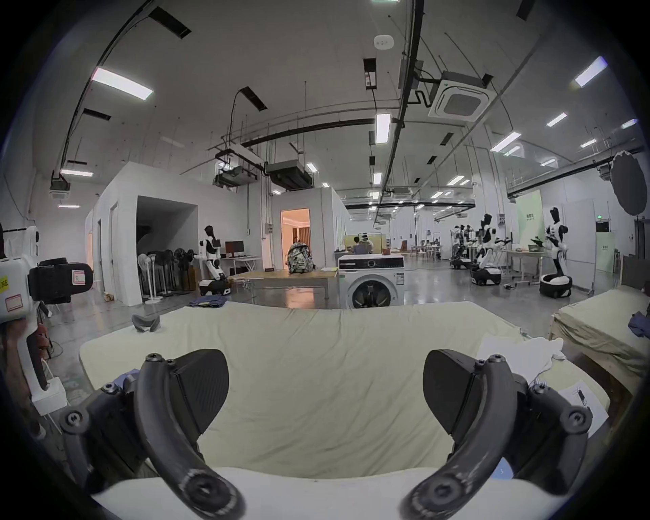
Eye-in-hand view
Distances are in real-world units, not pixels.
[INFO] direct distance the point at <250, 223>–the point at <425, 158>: 8.61m.
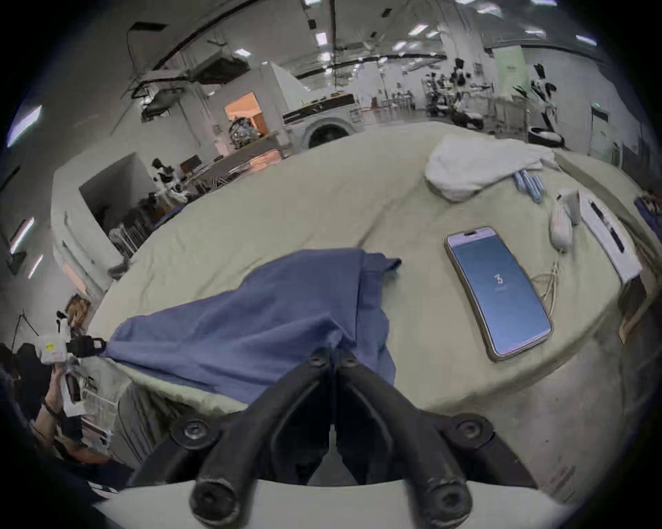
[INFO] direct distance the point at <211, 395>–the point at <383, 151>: 0.67m.
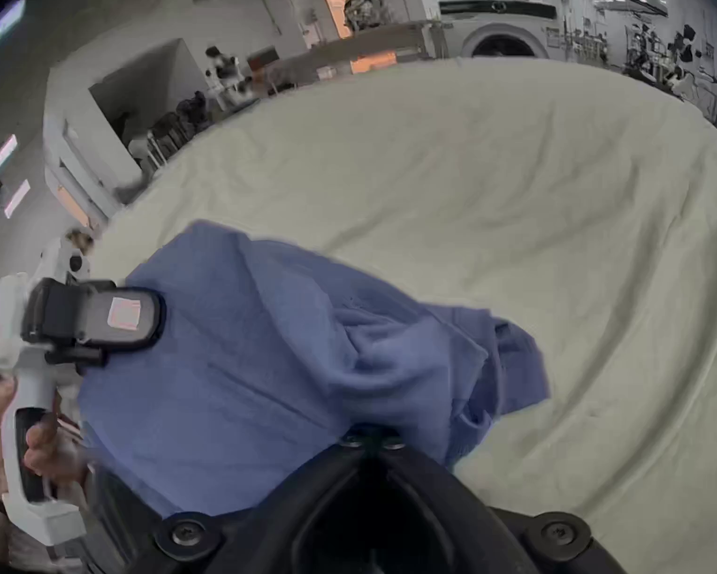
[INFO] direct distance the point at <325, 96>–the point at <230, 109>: 5.04m.
